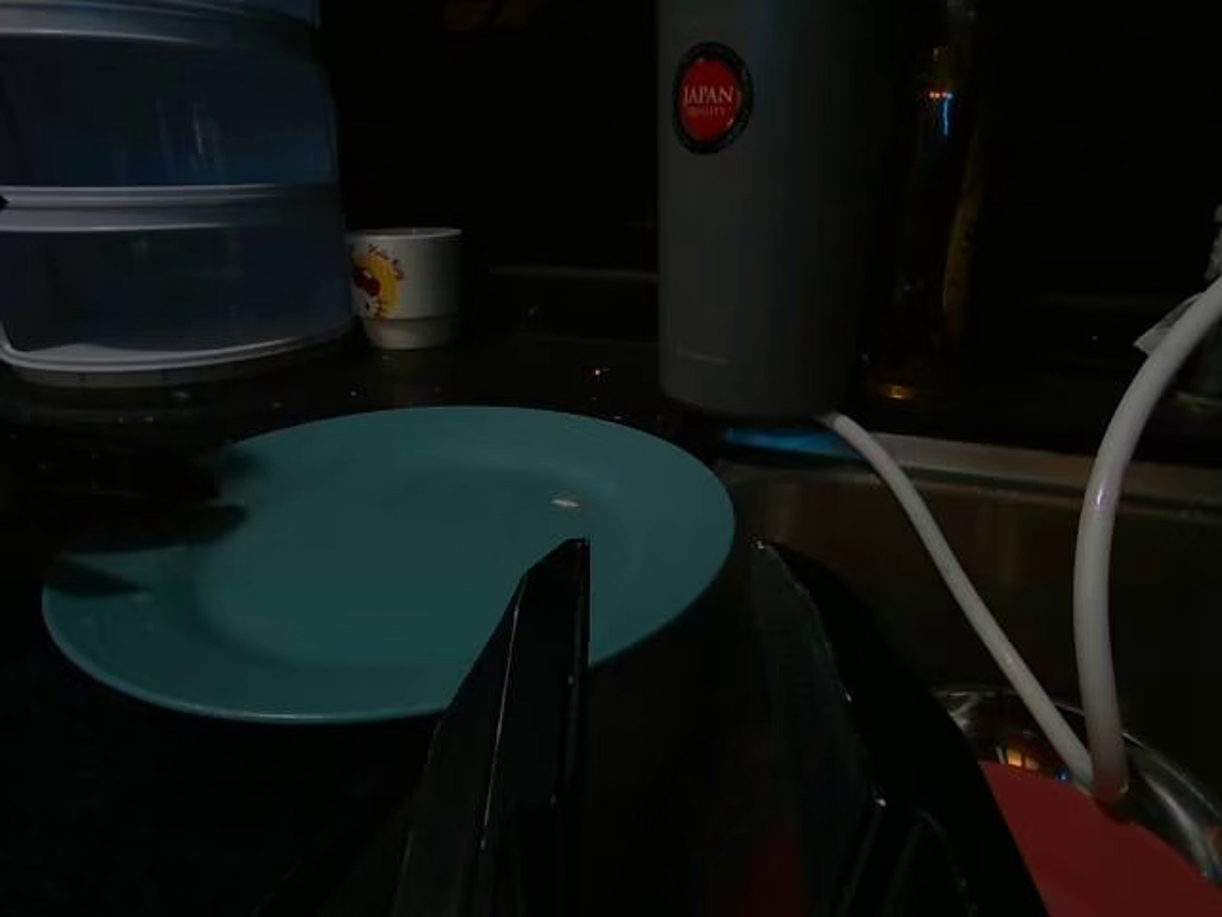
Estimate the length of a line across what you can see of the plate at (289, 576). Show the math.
True span ~ 19.4 cm
Edges: (43, 604), (734, 527)
Span in pixels = sqrt((734 - 43)**2 + (604 - 527)**2) = 695 px
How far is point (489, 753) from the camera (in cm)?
7.0
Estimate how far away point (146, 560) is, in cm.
23.7
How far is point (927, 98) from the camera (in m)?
0.396
